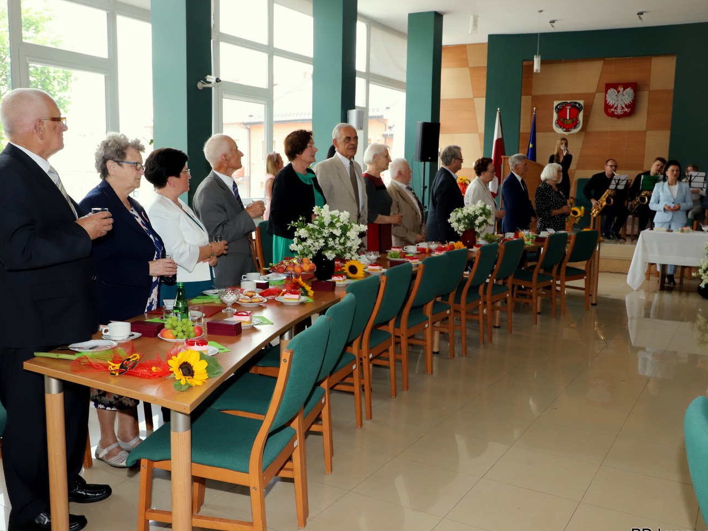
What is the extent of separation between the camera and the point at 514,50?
43.6ft

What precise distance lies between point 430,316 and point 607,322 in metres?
2.98

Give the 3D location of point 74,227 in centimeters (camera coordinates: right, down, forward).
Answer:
(-110, -15, 239)

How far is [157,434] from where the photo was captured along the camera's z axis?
237 centimetres

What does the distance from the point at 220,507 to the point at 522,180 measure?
19.1 ft

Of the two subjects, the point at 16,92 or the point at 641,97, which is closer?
the point at 16,92

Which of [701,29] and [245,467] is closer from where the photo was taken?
[245,467]

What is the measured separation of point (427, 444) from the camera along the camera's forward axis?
3560 millimetres

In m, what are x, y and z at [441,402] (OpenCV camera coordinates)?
(0.61, 0.96, 4.22)

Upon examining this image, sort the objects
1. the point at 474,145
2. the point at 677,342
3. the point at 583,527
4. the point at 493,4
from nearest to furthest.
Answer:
the point at 583,527, the point at 677,342, the point at 493,4, the point at 474,145

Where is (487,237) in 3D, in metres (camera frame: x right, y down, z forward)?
(1.38, -0.29, 6.27)

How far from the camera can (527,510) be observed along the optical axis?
2.85 meters

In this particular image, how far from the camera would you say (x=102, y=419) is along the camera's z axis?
327cm

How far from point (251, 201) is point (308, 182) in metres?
5.76

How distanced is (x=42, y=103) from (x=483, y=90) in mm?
12822

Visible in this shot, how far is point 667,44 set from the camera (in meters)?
12.1

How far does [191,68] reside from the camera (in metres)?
6.62

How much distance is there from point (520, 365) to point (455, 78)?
35.1 feet

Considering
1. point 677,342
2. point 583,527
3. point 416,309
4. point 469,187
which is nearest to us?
point 583,527

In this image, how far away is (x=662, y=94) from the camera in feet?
41.1

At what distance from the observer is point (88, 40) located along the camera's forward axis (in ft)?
24.5

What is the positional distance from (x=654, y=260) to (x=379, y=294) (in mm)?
6288

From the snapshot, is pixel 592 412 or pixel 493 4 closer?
pixel 592 412
